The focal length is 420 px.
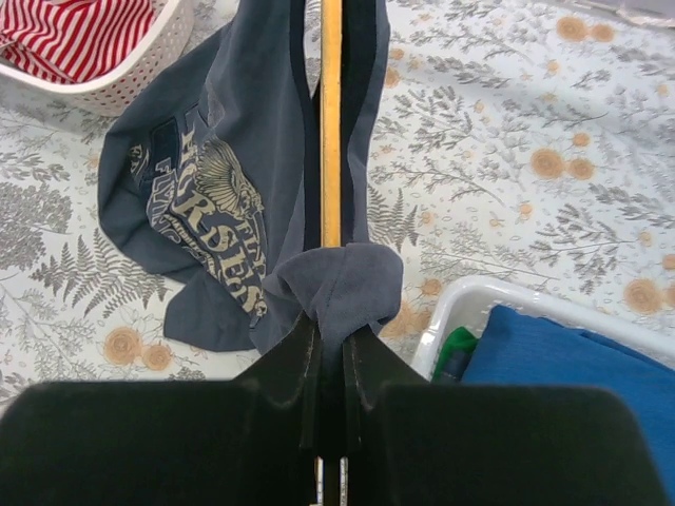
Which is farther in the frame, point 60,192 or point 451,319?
point 60,192

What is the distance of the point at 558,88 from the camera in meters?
0.518

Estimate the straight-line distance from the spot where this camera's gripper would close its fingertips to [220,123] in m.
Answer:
0.237

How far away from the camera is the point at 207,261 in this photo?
417 mm

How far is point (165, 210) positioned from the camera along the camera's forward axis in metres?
0.403

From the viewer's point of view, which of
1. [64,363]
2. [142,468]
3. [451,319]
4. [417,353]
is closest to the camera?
[142,468]

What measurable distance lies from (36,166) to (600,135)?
0.687 m

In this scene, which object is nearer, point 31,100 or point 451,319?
point 451,319

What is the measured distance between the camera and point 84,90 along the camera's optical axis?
418mm

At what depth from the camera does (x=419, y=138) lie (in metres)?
0.501

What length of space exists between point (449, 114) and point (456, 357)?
0.299m

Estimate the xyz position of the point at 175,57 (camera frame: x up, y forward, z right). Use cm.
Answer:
(24.9, 51.1, -20.2)

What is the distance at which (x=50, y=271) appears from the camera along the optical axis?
462 mm

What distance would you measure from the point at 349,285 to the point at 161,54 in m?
0.481

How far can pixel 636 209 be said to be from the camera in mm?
478

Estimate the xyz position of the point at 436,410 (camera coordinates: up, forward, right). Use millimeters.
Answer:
(-12, 33, 8)

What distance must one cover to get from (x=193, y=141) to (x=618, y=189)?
48.0 centimetres

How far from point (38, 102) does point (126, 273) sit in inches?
10.25

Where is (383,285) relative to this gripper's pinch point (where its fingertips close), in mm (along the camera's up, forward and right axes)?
(11, -31, 14)

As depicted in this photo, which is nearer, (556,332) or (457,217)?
(556,332)

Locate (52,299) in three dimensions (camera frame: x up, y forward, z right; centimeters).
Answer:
(-4.7, 45.4, -31.7)

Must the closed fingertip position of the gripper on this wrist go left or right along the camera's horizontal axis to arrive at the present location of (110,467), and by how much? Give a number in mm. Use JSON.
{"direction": "left", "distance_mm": 16}

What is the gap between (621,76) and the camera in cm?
52.2

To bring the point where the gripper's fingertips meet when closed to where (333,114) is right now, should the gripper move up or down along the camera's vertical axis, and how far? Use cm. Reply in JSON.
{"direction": "up", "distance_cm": 6.2}

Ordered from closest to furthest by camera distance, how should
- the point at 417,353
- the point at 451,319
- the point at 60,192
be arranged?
the point at 417,353
the point at 451,319
the point at 60,192

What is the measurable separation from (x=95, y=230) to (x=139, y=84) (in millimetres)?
174

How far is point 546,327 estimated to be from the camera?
1.126 ft
